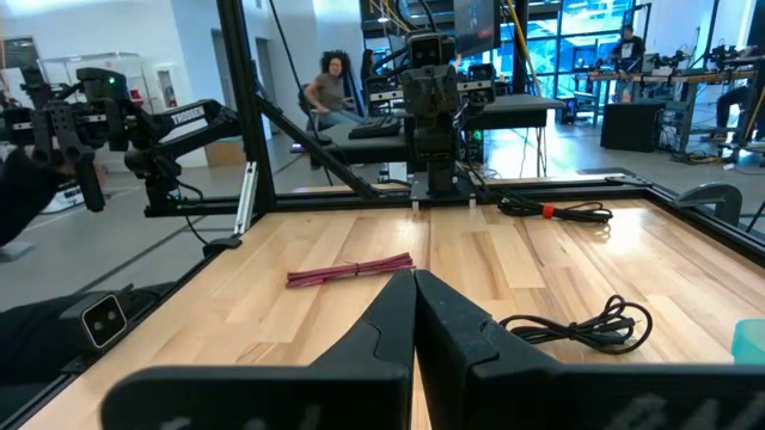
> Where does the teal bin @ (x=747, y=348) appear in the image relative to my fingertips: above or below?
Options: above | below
below
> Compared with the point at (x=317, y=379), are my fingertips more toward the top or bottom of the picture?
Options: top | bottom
top
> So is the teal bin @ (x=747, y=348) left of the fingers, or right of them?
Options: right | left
right
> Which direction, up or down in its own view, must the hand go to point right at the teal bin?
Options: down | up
down
